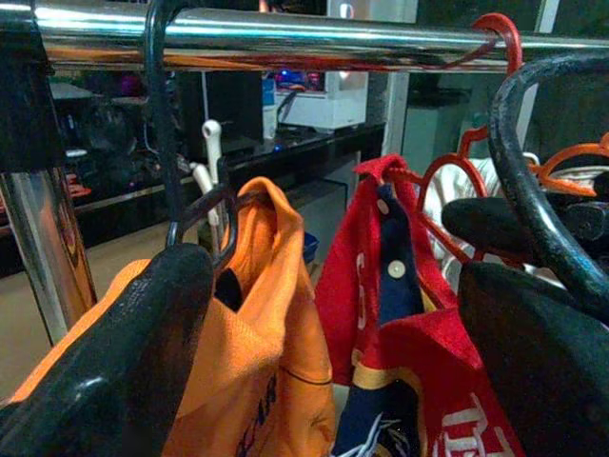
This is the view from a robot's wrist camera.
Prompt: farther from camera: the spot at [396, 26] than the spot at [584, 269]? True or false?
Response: true

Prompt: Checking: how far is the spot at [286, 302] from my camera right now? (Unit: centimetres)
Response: 20.5cm

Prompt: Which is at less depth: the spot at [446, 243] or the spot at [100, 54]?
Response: the spot at [100, 54]

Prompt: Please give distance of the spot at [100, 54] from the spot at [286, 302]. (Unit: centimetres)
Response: 13.6cm

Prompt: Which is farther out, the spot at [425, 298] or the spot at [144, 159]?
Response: the spot at [144, 159]

